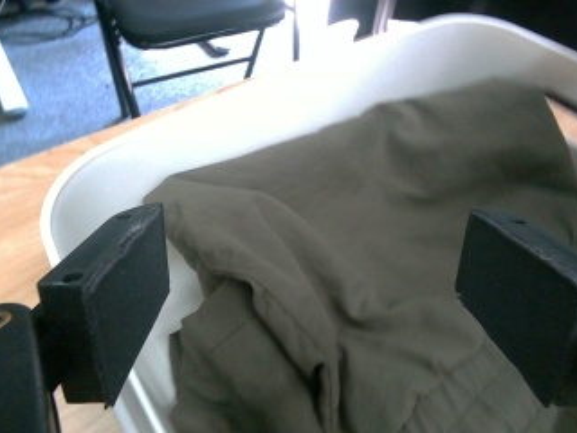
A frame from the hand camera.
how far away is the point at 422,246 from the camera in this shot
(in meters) 0.221 meters
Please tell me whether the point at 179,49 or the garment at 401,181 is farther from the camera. the point at 179,49
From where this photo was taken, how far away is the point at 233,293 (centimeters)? 14.6 centimeters
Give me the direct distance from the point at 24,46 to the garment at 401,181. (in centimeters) 175.6 centimeters
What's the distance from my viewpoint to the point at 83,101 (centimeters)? 127.9 centimeters
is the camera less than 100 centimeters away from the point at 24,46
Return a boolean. false
